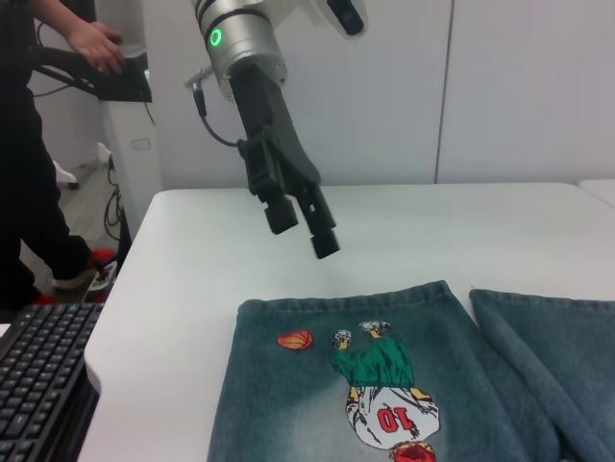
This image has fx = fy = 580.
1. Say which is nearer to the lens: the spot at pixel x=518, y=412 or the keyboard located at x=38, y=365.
the spot at pixel x=518, y=412
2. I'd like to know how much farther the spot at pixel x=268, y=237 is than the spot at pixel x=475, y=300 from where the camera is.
5.5 in
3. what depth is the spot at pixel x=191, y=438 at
14.3 in
